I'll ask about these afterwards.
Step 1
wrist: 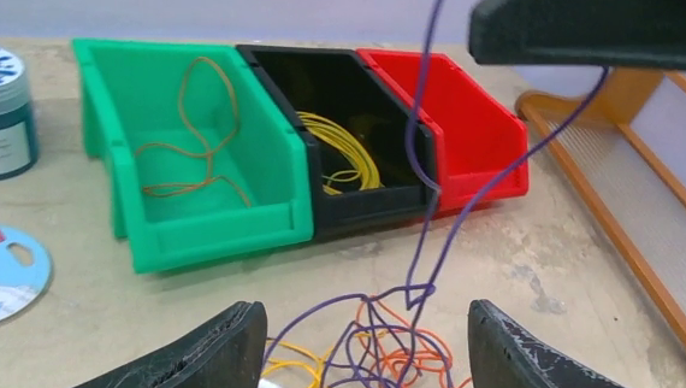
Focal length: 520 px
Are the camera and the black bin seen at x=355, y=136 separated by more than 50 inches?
No.
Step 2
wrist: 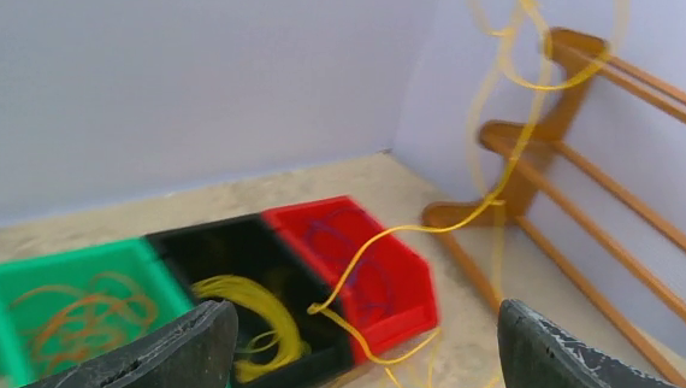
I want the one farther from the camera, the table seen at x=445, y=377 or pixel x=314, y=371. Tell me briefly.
My answer is the table seen at x=445, y=377.
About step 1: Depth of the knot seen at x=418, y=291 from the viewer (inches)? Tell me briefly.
That's 15.6 inches.
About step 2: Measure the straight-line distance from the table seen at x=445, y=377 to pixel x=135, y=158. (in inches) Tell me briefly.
Straight line: 16.9 inches.
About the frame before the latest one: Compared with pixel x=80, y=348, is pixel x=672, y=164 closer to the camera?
No.
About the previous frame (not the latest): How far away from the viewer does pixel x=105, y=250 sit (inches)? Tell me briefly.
Close to 13.9 inches.
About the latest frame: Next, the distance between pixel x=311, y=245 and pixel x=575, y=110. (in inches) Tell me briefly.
It comes to 16.8 inches.
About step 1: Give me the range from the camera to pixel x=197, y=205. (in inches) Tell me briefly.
About 15.9 inches.
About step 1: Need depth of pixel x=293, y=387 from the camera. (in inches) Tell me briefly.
It's roughly 12.2 inches from the lens.
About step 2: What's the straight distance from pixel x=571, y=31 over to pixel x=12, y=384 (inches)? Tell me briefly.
26.0 inches
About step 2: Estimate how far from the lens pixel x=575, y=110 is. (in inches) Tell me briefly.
It's roughly 28.1 inches from the lens.
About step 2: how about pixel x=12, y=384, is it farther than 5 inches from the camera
Yes.
